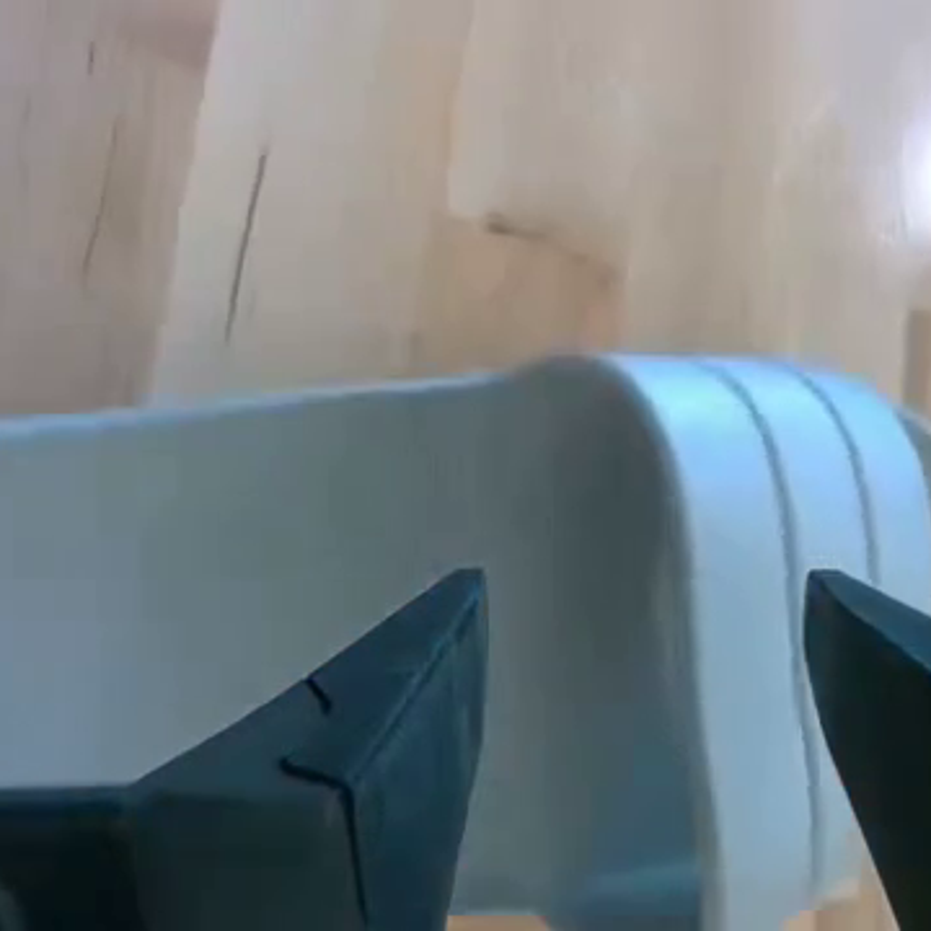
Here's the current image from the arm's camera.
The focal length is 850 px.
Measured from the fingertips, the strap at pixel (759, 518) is 2.8 cm away.
